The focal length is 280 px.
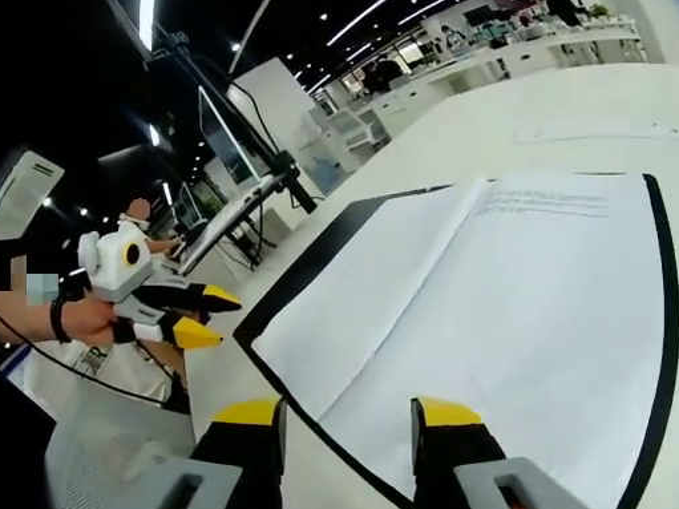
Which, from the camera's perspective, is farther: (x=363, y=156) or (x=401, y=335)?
(x=363, y=156)

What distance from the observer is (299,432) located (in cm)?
18.6

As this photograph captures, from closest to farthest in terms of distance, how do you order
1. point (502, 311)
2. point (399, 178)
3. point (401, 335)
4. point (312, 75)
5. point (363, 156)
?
point (502, 311)
point (401, 335)
point (399, 178)
point (363, 156)
point (312, 75)

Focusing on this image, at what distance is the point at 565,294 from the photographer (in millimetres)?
132

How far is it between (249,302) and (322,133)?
3507mm

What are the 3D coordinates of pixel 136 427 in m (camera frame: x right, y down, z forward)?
(-0.252, 0.203, 0.225)

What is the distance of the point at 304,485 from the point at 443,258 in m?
0.215

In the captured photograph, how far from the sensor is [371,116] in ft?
9.742

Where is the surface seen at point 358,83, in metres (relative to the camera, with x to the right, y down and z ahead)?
(0.356, -3.442, 4.851)

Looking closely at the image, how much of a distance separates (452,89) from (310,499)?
10.198 feet

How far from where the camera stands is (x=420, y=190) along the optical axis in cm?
39.5

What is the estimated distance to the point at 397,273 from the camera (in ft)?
0.878

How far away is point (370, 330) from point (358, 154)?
11.341 ft

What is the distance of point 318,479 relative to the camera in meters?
0.143

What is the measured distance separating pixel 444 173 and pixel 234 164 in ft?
1.525

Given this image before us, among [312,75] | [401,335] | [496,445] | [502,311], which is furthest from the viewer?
[312,75]

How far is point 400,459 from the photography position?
4.76 inches

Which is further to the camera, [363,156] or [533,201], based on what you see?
[363,156]

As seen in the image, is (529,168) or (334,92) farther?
(334,92)

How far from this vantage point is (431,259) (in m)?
0.248

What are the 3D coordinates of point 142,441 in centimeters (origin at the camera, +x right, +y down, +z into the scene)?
(-23.8, 21.5, 21.4)

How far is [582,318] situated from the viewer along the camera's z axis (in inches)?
4.44

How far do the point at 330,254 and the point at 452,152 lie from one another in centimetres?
28.3
